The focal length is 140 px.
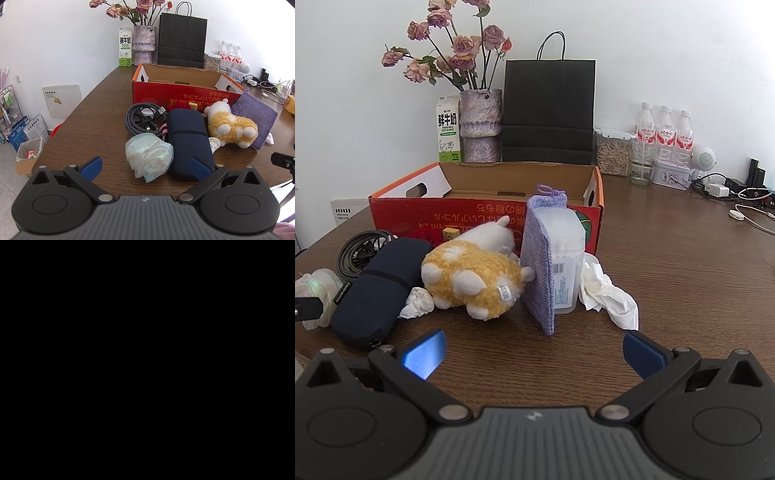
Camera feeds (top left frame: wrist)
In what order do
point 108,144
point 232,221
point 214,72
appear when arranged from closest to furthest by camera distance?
point 232,221, point 108,144, point 214,72

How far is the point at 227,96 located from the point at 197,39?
1.643ft

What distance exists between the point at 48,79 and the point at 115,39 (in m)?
0.677

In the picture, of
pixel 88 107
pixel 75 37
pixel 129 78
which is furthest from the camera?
pixel 75 37

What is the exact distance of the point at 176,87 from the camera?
295 mm

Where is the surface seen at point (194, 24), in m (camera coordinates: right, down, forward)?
(0.256, -0.528, 0.563)

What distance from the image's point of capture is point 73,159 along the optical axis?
20.6cm

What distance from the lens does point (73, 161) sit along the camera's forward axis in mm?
202

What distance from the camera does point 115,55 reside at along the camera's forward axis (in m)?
0.802

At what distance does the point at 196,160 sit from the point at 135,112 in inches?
7.52

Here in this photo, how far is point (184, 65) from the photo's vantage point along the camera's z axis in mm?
701

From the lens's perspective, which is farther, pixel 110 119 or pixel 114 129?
pixel 110 119

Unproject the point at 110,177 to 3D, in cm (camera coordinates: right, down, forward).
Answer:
(-5.2, 7.9, 18.4)

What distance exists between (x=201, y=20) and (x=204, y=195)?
800mm

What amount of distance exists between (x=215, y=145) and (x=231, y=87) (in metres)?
0.305

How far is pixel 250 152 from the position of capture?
22.5 centimetres

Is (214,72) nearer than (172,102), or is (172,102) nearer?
(172,102)

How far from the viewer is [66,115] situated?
1.104 metres

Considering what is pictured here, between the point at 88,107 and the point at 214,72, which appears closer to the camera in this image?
the point at 88,107

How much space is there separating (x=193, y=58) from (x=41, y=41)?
1147mm

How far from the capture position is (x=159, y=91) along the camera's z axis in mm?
303

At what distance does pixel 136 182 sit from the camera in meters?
0.181

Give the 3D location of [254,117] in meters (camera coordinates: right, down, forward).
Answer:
(0.226, -0.012, 0.224)
